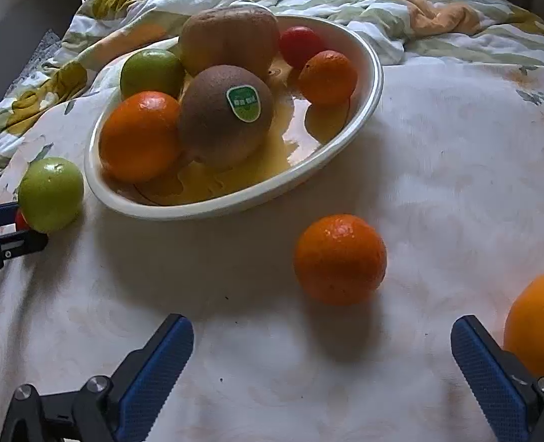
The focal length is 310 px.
Pixel [227, 60] has a depth from the camera of eighteen centimetres.
Measured point to point, pixel [341, 98] and pixel [320, 204] are seven centimetres apart.
Straight-line distance, pixel [357, 181] to pixel [298, 436]: thirteen centimetres.
The distance between the lens and pixel [357, 181] is sixteen centimetres.
Pixel [298, 436] has a depth from the camera of eleven centimetres.
Seen from the camera, pixel [276, 151] lies at a depth of eighteen centimetres.
The z-distance from the camera to pixel [320, 204] is sixteen centimetres.
The camera is separated from pixel [341, 98] by seventeen centimetres.
